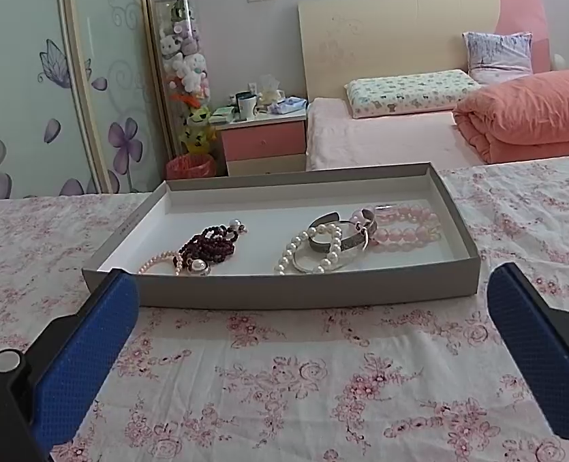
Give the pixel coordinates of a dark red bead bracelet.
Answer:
(213, 243)

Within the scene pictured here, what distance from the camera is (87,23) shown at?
59.82 inches

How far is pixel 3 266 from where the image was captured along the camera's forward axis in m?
0.42

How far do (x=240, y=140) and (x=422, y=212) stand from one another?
5.867 feet

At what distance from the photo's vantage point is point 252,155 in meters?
2.13

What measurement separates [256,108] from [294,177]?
1.76 meters

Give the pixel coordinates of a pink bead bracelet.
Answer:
[407,225]

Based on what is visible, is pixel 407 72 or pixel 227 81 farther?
pixel 227 81

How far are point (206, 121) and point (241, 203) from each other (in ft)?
5.89

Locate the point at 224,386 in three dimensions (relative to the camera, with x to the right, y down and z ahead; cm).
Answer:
(-3.9, 10.2, 25.8)

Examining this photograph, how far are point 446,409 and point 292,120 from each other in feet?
6.29

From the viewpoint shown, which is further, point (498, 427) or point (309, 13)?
point (309, 13)

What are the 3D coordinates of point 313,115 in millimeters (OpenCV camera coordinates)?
(141, -560, 1989)

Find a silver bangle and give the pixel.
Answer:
(349, 241)

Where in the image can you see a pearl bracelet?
[305,249]

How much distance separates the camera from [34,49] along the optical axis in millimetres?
1225

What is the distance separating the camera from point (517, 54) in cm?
189.7

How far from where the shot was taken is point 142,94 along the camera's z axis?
212.5 centimetres

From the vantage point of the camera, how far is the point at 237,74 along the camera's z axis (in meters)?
2.28

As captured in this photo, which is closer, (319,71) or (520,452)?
(520,452)

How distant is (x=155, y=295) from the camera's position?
0.33 meters
